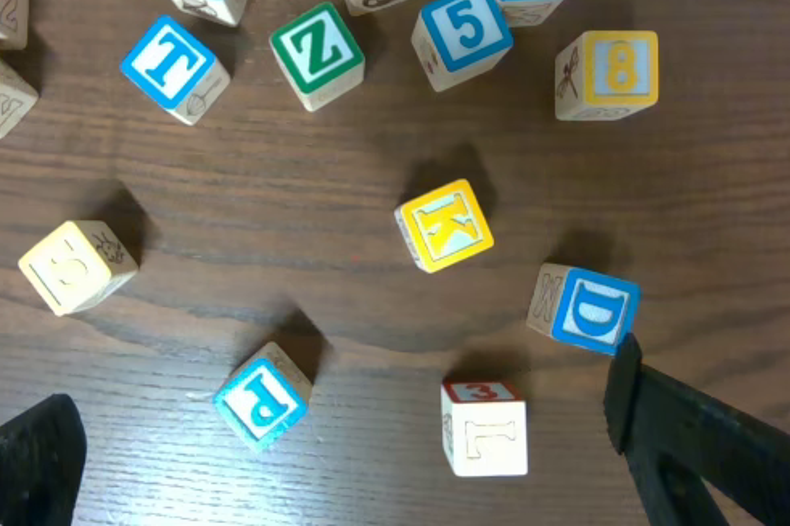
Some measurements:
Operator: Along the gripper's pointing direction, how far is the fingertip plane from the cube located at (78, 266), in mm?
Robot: 118 mm
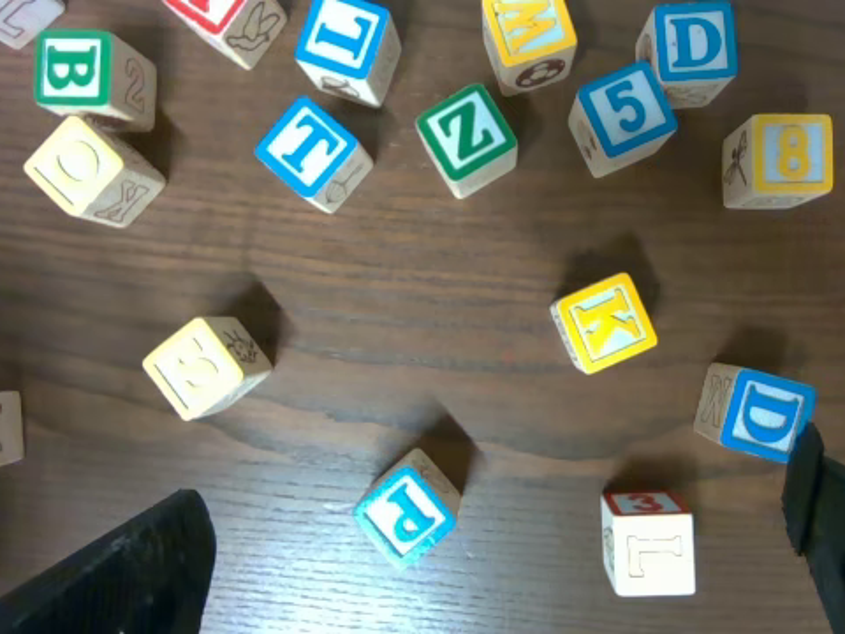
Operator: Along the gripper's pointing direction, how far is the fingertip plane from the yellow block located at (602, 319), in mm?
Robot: 123 mm
